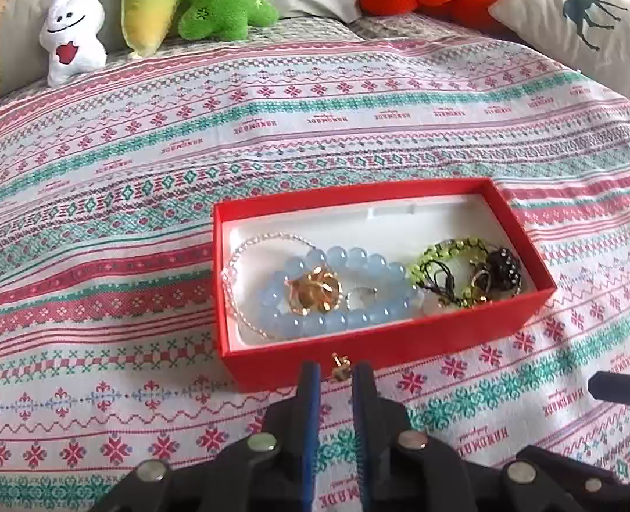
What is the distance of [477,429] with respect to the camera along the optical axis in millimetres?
165

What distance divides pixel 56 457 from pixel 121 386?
0.062 metres

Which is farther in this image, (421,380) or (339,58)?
(339,58)

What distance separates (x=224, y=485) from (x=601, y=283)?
31.0 cm

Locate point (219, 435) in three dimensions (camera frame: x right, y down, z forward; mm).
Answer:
(-51, 93, 167)

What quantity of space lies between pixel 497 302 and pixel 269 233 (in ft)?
0.418

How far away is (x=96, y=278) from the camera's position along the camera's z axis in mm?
210

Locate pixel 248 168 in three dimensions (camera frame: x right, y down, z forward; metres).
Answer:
(-0.052, -0.069, 0.272)

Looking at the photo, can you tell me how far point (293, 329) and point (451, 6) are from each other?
818 millimetres

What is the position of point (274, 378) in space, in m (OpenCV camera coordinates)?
(-0.021, 0.061, 0.171)

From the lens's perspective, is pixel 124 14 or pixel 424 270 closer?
pixel 424 270

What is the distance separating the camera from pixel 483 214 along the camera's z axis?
0.708 feet

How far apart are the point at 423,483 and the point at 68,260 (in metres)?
0.258

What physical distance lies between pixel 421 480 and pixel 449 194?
195 mm

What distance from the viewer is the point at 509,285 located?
0.572 feet

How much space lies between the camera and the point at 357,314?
0.171 m

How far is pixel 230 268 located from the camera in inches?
6.93

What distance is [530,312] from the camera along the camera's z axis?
0.181m

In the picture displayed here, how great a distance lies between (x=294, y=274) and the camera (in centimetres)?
18.5

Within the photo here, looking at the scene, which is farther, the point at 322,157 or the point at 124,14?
the point at 124,14

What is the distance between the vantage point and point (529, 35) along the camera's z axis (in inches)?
21.65

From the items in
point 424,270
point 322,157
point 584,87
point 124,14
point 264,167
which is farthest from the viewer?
point 124,14

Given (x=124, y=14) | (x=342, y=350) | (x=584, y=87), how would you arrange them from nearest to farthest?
(x=342, y=350)
(x=584, y=87)
(x=124, y=14)
